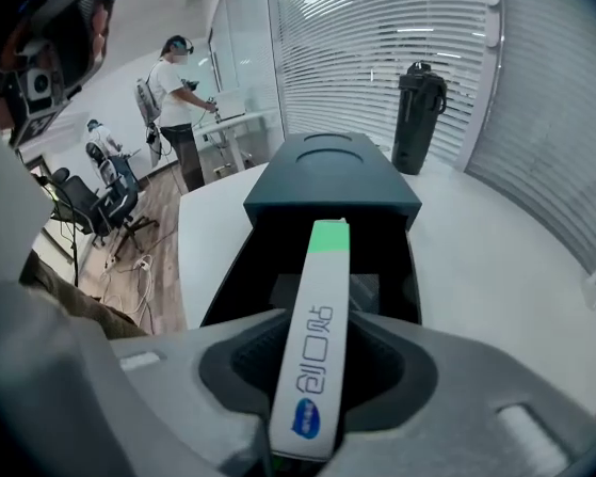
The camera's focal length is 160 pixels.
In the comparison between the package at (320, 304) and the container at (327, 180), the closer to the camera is the package.
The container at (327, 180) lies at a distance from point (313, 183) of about 1.3 cm.
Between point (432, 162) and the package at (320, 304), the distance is 44.7 cm.
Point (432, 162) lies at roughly 29.8 cm from the camera.
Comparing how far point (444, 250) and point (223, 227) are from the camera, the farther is point (223, 227).
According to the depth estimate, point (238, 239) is 19.8 cm from the camera.
